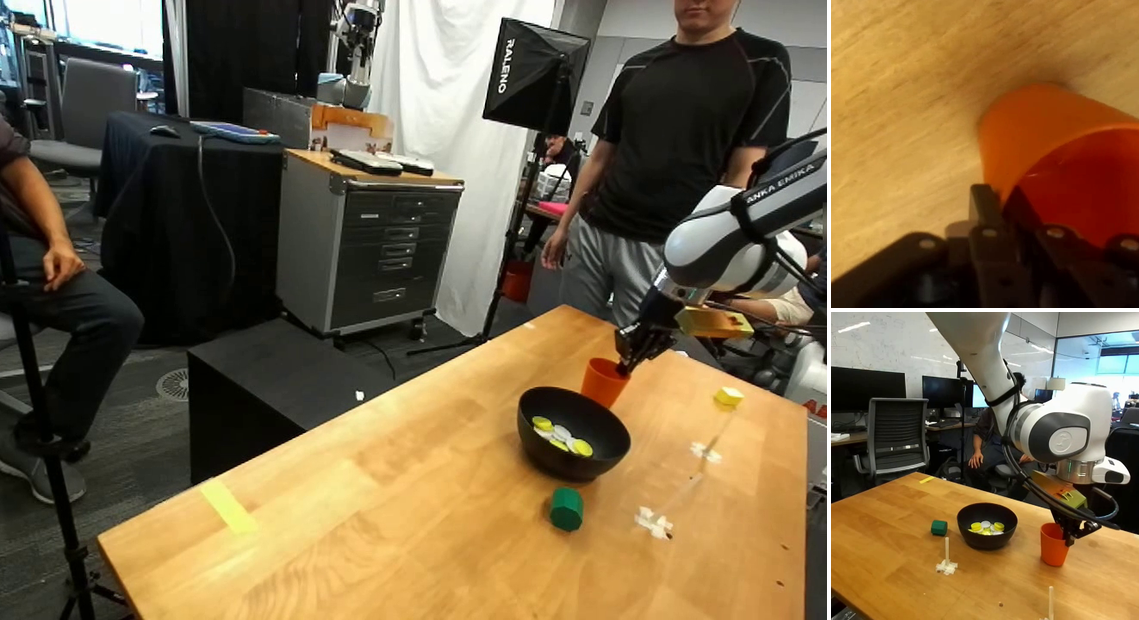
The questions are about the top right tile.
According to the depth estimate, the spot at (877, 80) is 21.4 centimeters from the camera.
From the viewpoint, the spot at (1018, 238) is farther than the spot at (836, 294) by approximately 5.3 centimeters.
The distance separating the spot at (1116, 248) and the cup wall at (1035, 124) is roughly 6.4 centimeters.
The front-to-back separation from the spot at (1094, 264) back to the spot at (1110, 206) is 10.3 centimeters.
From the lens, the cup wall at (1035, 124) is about 17.7 centimeters away.
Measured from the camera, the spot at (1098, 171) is 22.4 centimeters away.
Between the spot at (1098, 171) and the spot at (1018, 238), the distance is 8.9 centimeters.
